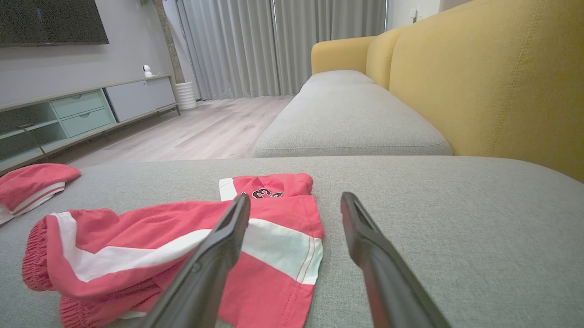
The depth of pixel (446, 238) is 22.4 centimetres.
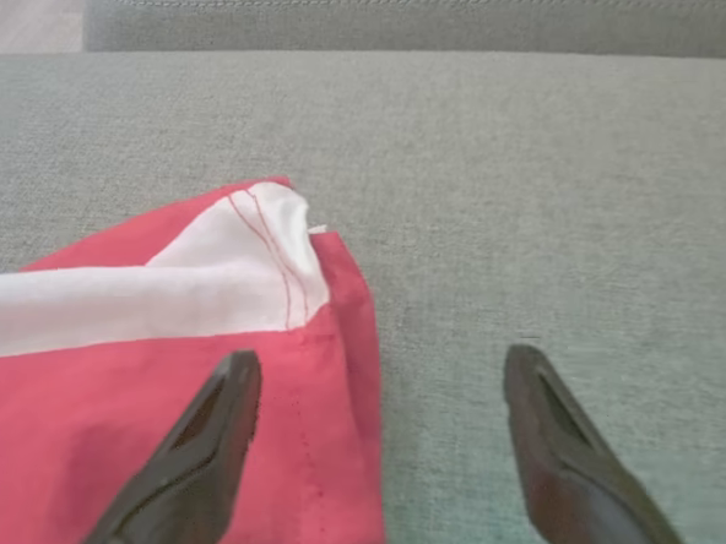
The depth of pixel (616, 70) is 27.4 centimetres.
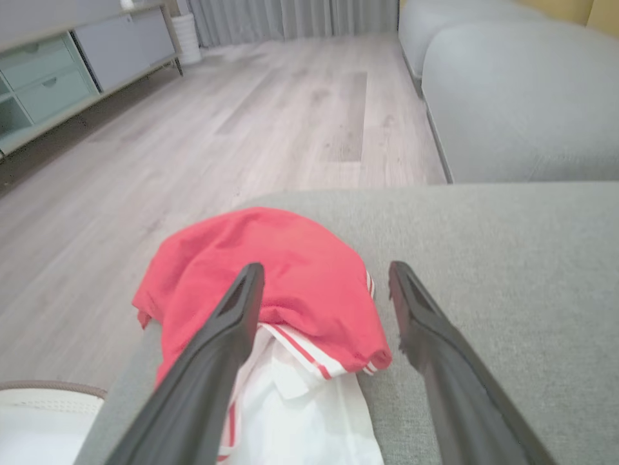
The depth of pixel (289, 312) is 21.2 centimetres.
